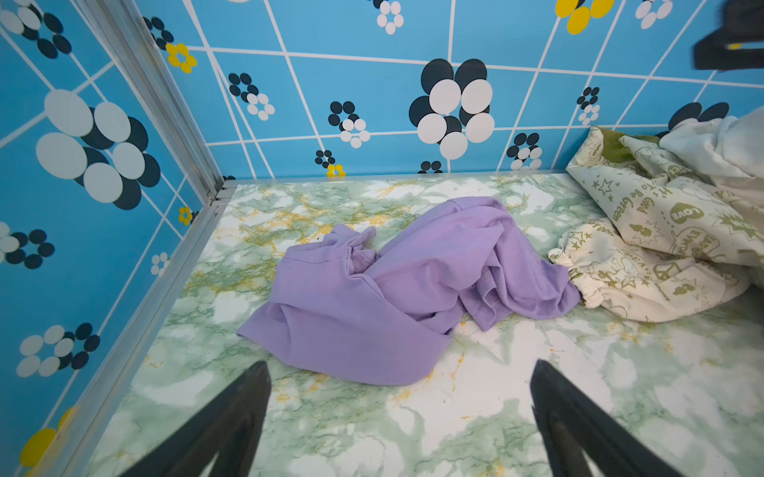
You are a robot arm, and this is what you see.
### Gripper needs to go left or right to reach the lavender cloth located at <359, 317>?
Should be left.

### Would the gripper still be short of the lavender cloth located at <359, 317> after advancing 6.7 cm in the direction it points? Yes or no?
Yes.

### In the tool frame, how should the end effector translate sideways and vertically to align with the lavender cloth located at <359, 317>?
You'd move 3.4 cm left and 10.8 cm down.

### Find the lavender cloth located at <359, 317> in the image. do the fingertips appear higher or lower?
The fingertips are lower in the image.

